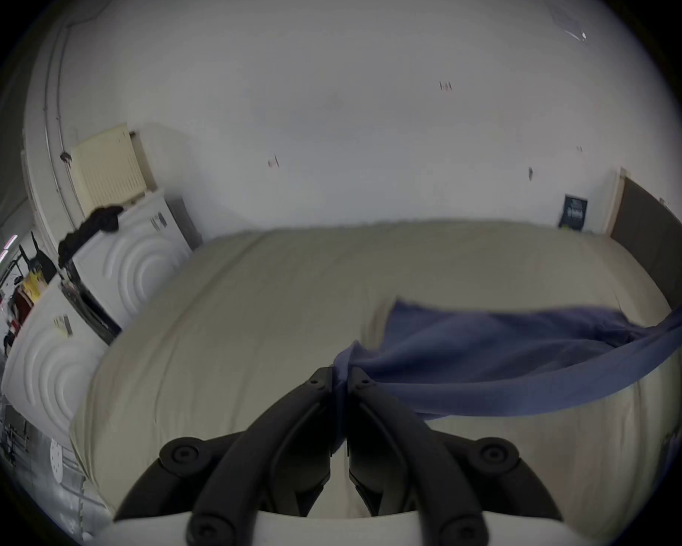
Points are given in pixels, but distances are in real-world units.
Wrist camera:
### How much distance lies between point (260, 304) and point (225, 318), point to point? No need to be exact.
4 inches.

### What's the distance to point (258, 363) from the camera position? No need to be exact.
14 inches.

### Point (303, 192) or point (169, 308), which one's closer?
Point (169, 308).

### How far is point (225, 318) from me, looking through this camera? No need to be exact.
18 inches.

